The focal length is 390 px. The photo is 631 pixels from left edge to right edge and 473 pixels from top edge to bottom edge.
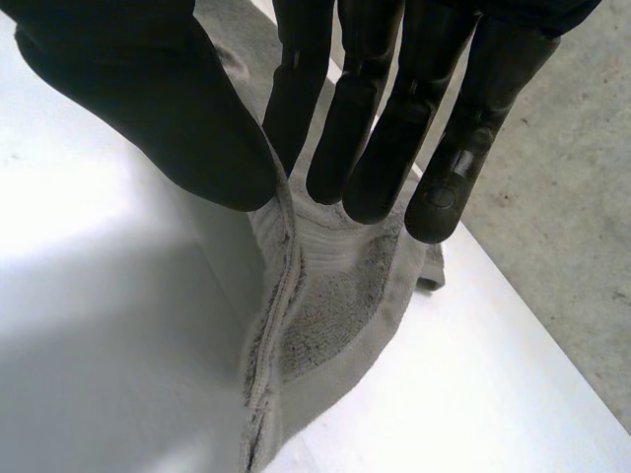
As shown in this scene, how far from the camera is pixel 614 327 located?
0.540 meters

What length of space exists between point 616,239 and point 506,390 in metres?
0.292

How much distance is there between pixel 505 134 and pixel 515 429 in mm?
423

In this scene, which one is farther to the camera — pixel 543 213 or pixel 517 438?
pixel 543 213

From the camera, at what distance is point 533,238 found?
0.589 metres

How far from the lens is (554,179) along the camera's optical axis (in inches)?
22.36

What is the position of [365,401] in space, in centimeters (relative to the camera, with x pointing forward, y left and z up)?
(28.0, -3.9, -12.2)

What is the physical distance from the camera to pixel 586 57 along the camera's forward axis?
1.759ft

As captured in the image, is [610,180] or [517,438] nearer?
[517,438]

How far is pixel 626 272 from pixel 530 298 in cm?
12.5

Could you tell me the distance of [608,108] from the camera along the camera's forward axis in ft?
1.726

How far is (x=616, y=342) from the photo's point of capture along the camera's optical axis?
0.541m

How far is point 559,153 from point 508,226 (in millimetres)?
127

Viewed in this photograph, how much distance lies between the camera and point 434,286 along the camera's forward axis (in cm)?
44.5

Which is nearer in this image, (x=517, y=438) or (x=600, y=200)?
(x=517, y=438)

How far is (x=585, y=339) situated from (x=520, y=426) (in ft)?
0.847

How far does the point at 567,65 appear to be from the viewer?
0.548 m

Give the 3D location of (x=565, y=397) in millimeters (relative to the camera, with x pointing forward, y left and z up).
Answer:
(490, -323, -210)

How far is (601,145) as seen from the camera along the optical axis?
533mm

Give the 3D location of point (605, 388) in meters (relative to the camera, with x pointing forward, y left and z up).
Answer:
(0.551, -0.421, -0.223)
